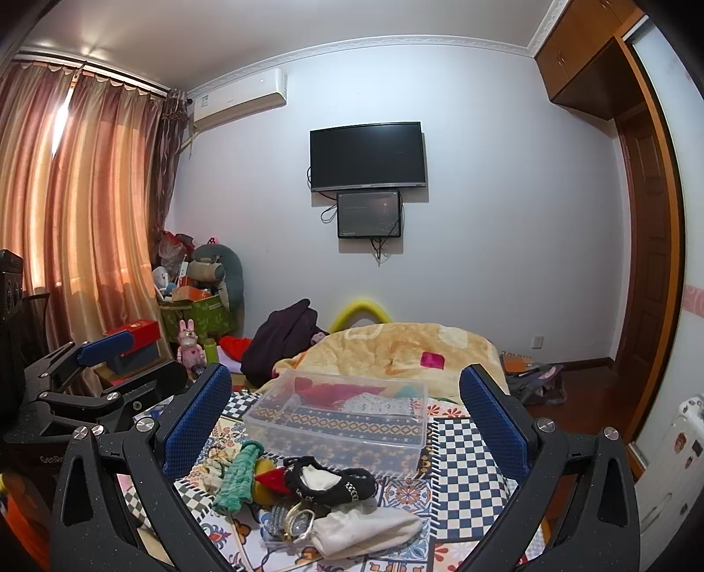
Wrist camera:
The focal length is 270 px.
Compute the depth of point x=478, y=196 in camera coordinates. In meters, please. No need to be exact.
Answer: 1.50m
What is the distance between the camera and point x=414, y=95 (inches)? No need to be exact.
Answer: 57in
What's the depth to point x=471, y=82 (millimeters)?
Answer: 1330mm
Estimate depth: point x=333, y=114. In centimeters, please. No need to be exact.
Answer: 160cm
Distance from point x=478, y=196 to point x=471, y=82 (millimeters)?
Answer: 883mm
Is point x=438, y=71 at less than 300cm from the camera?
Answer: yep
